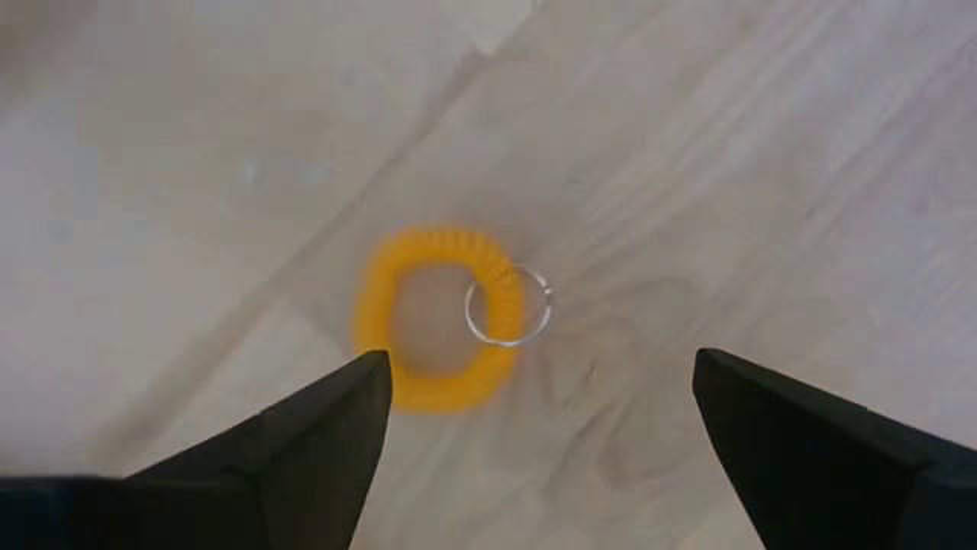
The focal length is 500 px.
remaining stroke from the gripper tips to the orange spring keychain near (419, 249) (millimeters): 39
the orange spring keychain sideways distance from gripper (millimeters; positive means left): +31
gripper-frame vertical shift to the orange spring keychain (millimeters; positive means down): -15
